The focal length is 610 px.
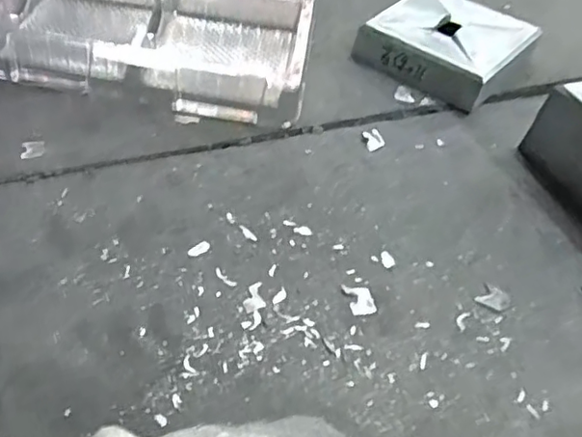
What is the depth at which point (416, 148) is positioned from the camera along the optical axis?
0.57 m

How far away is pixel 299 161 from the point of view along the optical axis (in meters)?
0.54

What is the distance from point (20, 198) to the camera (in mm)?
448

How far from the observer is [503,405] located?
419 mm

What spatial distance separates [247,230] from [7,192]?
0.628ft

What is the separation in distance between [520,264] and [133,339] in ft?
0.95

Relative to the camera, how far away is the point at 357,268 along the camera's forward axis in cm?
47.0

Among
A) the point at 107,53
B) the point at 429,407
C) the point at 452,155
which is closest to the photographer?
the point at 429,407

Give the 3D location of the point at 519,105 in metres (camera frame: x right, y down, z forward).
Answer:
(0.205, -0.108, 0.629)

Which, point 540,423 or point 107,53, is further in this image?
point 107,53

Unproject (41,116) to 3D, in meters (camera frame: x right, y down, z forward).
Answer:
(-0.222, -0.091, 0.507)

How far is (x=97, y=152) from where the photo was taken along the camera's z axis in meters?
0.49

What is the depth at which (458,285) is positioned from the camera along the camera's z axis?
0.48m

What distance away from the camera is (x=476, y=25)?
65.0cm

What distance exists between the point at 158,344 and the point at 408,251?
20.4 cm

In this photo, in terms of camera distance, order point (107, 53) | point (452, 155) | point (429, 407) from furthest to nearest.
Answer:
point (452, 155), point (107, 53), point (429, 407)

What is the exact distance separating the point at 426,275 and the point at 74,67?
1.184 ft

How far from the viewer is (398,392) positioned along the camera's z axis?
1.348ft

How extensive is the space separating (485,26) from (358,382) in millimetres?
406

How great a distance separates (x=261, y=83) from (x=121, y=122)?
0.432 feet

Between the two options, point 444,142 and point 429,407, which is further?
point 444,142

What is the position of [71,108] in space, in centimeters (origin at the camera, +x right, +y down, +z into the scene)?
(-20.0, -10.1, 52.5)

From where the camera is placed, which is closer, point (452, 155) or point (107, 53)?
point (107, 53)
